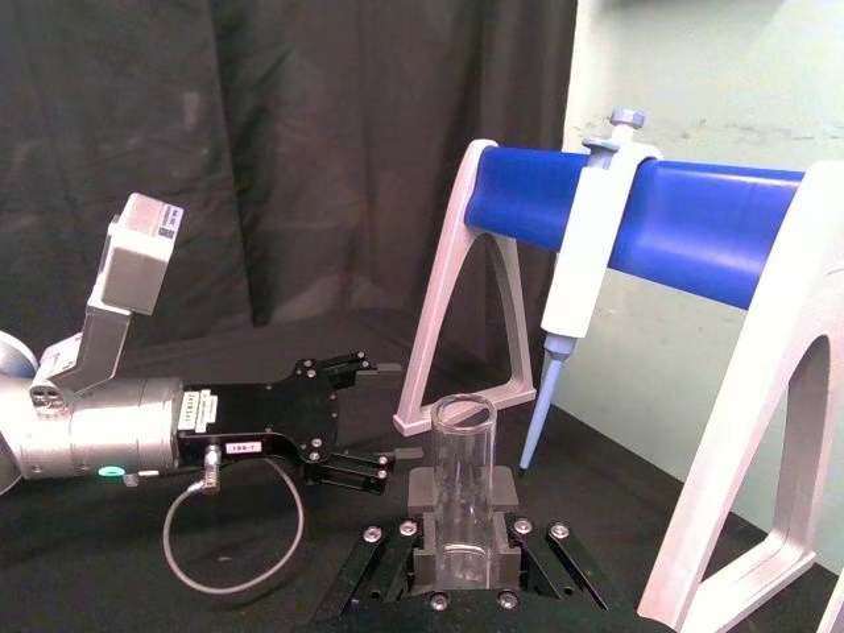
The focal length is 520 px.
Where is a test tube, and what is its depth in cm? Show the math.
Pixel: (462, 416)
Edge pixels: (436, 492), (491, 491)
Size in the image = √((491 - 436)² + (492 - 491)²) = 55 px
Real size ≈ 1.5 cm
Distance from the camera = focal length · real size / size in the image = 520 · 1.5 / 55 = 14.2 cm
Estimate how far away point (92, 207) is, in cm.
60.9
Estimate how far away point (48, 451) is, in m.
0.279
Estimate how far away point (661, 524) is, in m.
0.397
